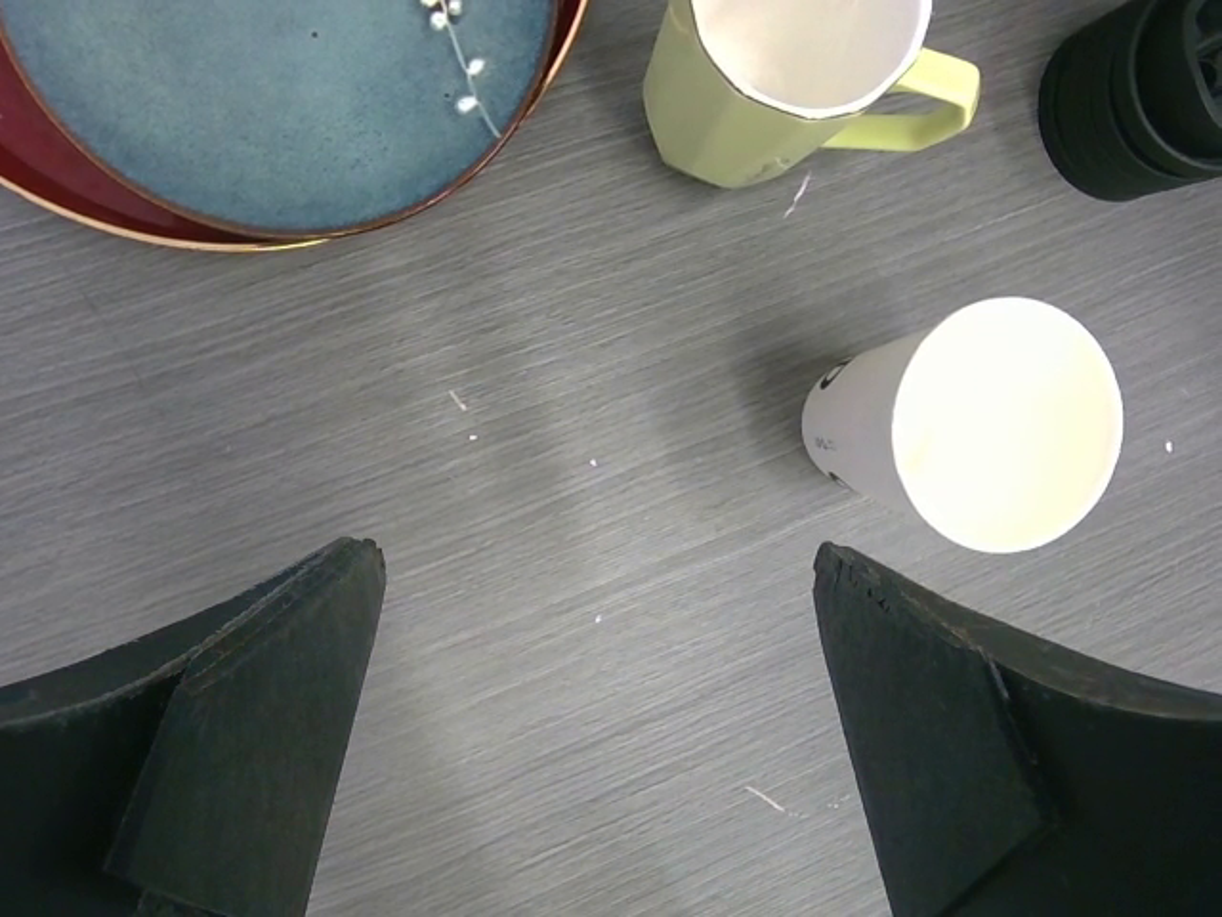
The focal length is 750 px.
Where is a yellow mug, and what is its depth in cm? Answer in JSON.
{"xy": [795, 86], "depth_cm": 26.4}
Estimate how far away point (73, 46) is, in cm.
28.2
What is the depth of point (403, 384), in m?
0.331
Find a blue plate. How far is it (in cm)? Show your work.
Pixel: (277, 119)
Endpoints: (54, 119), (518, 119)
Size in pixels = 518 - 54 = 464 px
Physical size ≈ 17.2 cm
Depth = focal length · physical size / size in pixels = 750 · 17.2 / 464 = 27.8 cm
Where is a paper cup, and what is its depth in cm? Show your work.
Pixel: (982, 425)
Endpoints: (926, 333), (1023, 549)
Size in pixels = √((1023 - 926)² + (549 - 333)²) = 237 px
Physical size ≈ 8.3 cm
Depth = focal length · physical size / size in pixels = 750 · 8.3 / 237 = 26.3 cm
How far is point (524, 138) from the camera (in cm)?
33.3
